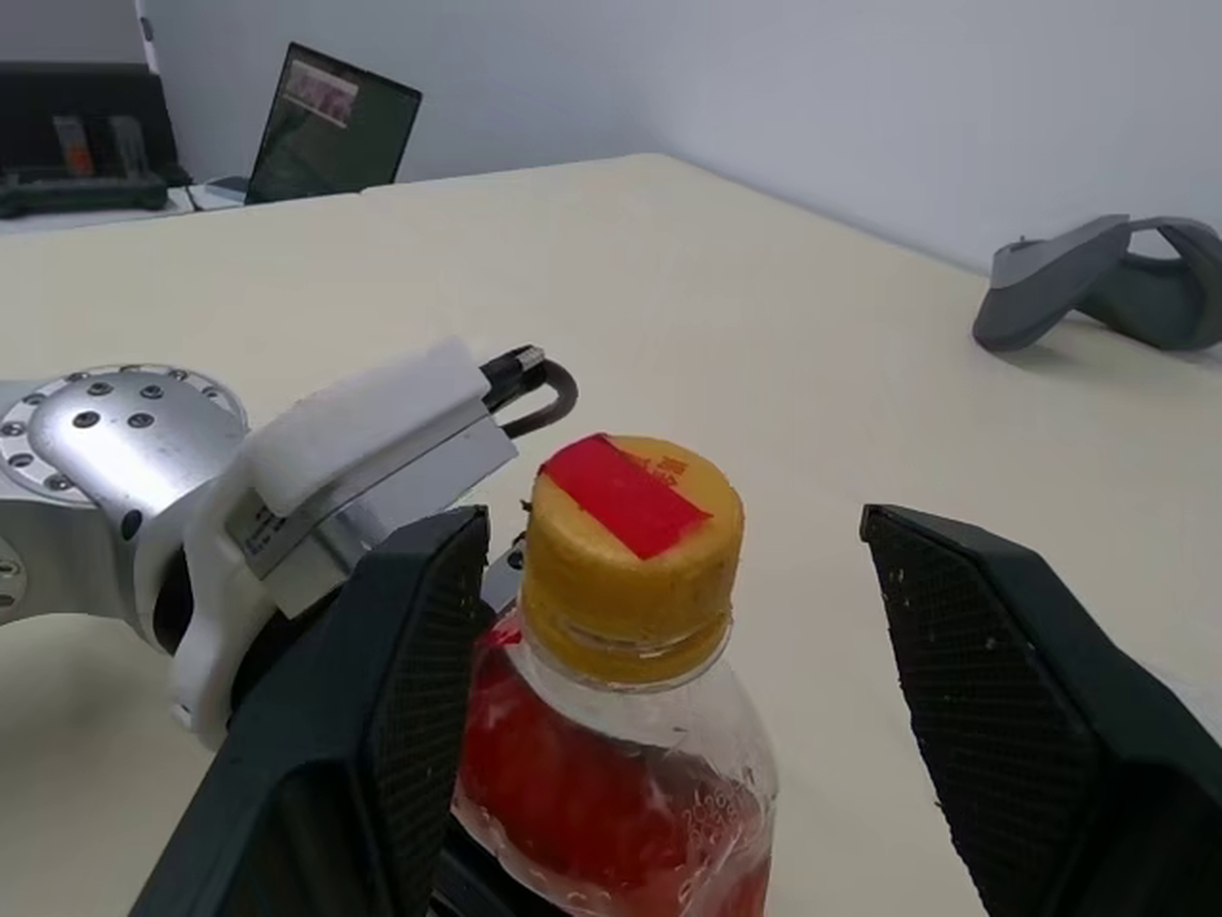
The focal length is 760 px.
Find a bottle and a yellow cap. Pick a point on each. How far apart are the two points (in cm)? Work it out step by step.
Bottle: at (617, 774), depth ≈ 10.5 cm
Yellow cap: at (625, 619), depth ≈ 9.3 cm
Offset in the image plane ≈ 2.5 cm
Depth offset = 10.5 − 9.3 = 1.2 cm
Distance = √(offset in the image plane² + depth offset²) = √(2.5² + 1.2²) = 2.8 cm
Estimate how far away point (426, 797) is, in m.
0.072
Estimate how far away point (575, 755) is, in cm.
10.6
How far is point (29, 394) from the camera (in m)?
0.196
